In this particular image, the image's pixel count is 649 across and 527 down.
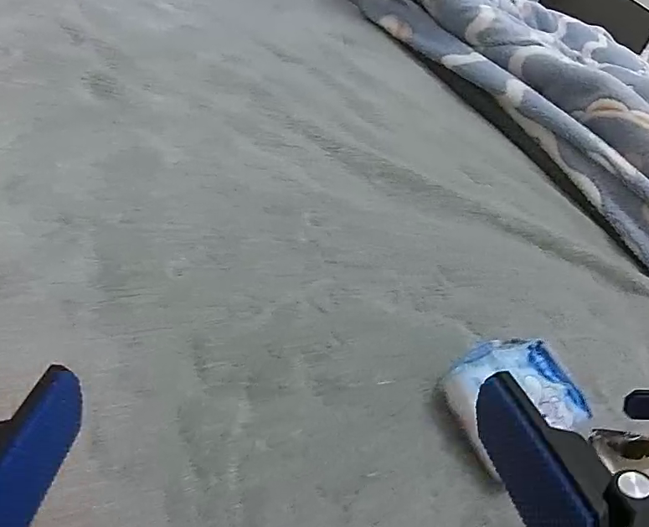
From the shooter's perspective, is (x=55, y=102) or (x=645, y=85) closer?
(x=55, y=102)

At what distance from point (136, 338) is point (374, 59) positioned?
43.9 centimetres

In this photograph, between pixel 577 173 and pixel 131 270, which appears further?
pixel 577 173

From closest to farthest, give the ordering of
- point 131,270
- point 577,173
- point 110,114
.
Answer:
point 131,270
point 110,114
point 577,173

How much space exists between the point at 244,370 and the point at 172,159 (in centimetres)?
14.7

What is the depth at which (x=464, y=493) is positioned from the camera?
19.5 cm

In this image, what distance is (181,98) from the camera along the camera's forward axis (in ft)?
1.139

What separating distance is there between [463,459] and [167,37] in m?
0.412

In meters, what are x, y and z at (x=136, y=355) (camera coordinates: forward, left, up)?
(0.200, 0.077, -0.039)

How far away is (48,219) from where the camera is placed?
23.6 cm

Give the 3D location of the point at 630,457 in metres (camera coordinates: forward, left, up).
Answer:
(0.203, -0.148, -0.094)

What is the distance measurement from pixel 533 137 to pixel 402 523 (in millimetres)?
411

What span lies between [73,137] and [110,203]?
6.8 cm

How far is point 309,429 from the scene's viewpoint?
200mm

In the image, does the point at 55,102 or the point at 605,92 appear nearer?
the point at 55,102

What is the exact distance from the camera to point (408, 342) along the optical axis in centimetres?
24.9

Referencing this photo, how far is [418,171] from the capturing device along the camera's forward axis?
37.5 cm

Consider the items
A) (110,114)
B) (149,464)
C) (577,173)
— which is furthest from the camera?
(577,173)

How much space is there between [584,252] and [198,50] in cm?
36.2

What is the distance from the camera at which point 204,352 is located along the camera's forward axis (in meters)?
0.211

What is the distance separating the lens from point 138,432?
178 millimetres

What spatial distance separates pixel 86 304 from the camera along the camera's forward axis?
0.688 feet

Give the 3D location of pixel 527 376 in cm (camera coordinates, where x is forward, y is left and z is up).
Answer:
(23.1, -9.8, -5.5)
